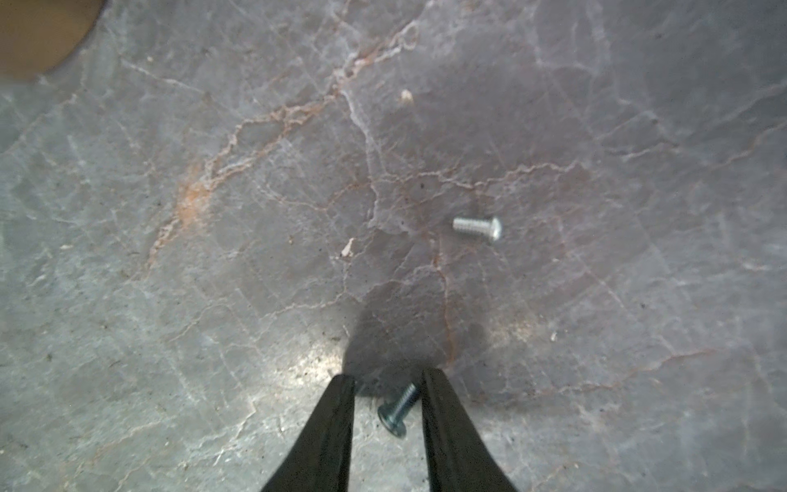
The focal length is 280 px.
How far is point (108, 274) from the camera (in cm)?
10.3
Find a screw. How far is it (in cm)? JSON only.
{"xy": [471, 226], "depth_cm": 8.4}
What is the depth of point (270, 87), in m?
0.09
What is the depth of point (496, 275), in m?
0.09
